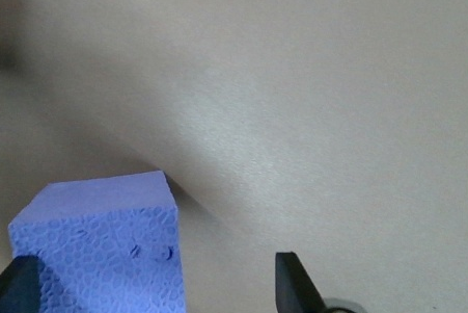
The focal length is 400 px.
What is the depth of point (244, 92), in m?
0.210
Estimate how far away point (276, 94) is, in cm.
21.2
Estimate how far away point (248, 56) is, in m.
0.209
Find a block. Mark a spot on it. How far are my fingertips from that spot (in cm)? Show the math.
Where the fingertips would meet: pixel (158, 260), depth ≈ 16.4 cm
Block: pixel (103, 236), depth ≈ 14.4 cm
Forward = object depth - fingertip depth = 14.4 - 16.4 = -2.0 cm
Right of the fingertips ≈ -1.8 cm
Down from the fingertips ≈ -1.6 cm
Total distance = sqrt(forward^2 + right^2 + down^2) = sqrt((-2.0)^2 + (-1.8)^2 + (-1.6)^2) = 3.1 cm
